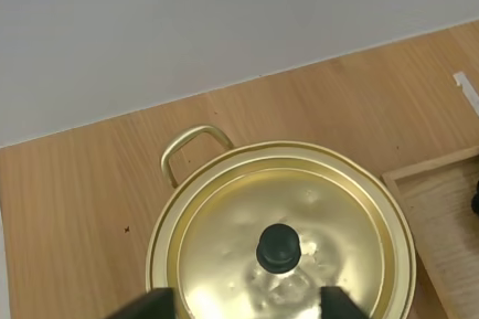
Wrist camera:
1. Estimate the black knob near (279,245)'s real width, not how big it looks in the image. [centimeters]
2.5 centimeters
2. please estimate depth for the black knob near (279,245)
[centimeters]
24.9 centimeters
